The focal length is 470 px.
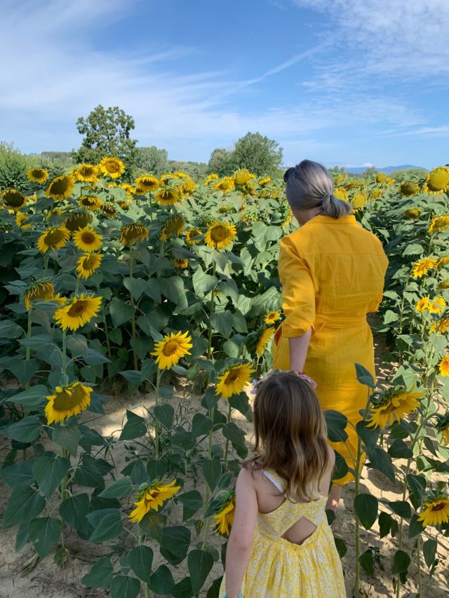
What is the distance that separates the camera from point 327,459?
1279 mm

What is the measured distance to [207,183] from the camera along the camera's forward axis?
5.58 meters

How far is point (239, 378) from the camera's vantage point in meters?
1.56

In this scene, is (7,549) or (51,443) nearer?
(7,549)

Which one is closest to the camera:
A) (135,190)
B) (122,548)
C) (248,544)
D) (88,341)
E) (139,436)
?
(248,544)

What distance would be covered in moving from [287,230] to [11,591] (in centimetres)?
283

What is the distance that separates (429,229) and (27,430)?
3.00m

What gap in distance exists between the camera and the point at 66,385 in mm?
1434

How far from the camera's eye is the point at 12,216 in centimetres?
337

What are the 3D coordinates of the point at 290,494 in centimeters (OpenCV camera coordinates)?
(17, 52, 123)

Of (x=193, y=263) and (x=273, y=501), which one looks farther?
(x=193, y=263)

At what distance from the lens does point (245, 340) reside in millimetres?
1916

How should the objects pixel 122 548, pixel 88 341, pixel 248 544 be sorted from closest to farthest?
1. pixel 248 544
2. pixel 122 548
3. pixel 88 341

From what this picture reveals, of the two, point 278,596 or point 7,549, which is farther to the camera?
point 7,549

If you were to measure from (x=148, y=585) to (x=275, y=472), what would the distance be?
0.64 m

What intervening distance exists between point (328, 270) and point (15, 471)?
140 cm

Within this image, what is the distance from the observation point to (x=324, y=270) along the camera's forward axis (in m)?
1.77

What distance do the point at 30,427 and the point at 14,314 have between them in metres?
1.75

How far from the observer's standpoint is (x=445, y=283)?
3.03 meters

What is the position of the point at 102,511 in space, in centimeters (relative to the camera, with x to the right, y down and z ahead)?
(-38, 67, 146)

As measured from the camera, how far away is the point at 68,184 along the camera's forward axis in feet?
9.35

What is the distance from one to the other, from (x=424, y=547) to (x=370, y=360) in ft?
2.32

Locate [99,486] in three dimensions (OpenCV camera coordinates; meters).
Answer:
(-0.47, 0.71, 1.76)
